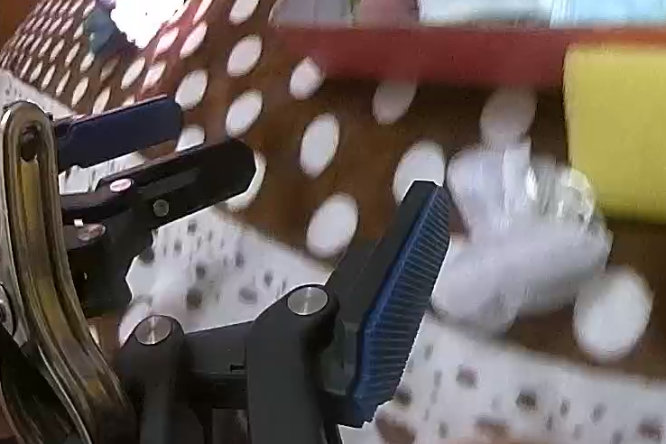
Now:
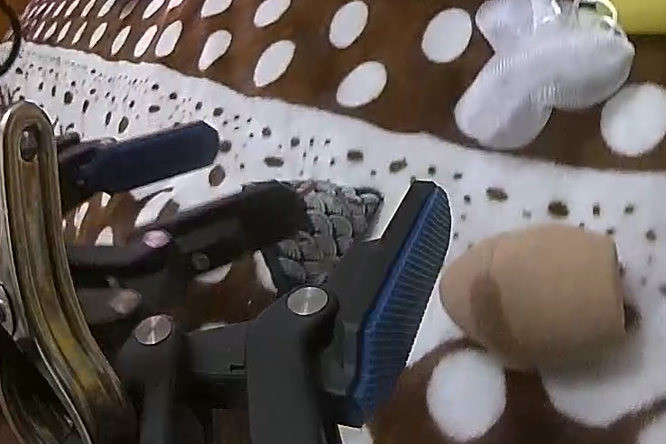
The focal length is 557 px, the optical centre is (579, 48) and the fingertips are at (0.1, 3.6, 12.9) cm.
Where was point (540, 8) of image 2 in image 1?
[513, 182]
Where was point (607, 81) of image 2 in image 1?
[581, 276]
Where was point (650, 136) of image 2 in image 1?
[624, 336]
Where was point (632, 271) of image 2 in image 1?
out of view
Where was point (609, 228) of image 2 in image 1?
[576, 427]
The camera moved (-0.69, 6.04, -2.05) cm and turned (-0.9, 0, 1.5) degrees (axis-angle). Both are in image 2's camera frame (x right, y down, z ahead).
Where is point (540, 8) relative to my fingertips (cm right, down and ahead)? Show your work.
Same point in image 1: (513, 182)
Lens distortion: small
Without the rotation = (513, 182) rotated by (0.9, 0, -1.5) degrees = (517, 174)
Parallax in y = 174 - 8 = 166 px
Pixels from centre = 174 - 48 = 126 px
Depth = (focal length · move down - pixels from centre · move ahead) / parallax = (557 · 6.04 - 126 · (-2.05)) / 166 = (3364.28 - (-258.3)) / 166 = 3622.58 / 166 = 21.8 cm
Right of the camera = (x - centre x) · depth / focal length = (540 - 579) · 21.8 / 557 = -1.5 cm
Down from the camera = (y - centre y) · depth / focal length = (8 - 48) · 21.8 / 557 = -1.6 cm
Offset = (right, down, depth) - fingertips = (-1.5, -1.6, 21.8) - (0.1, 3.6, 12.9) = (-1.6, -5.2, 8.9) cm
Between the fingers? no
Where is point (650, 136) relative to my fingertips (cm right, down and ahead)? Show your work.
Same point in image 1: (624, 336)
Lens distortion: too large to triangulate
Depth ≈ 18.5 cm
Right of the camera = (x - centre x) · depth / focal length = (650 - 579) · 18.5 / 557 = 2.4 cm
Down from the camera = (y - centre y) · depth / focal length = (136 - 48) · 18.5 / 557 = 2.9 cm
Offset = (right, down, depth) - fingertips = (2.4, 2.9, 18.5) - (0.1, 3.6, 12.9) = (2.3, -0.7, 5.6) cm
Between the fingers? no
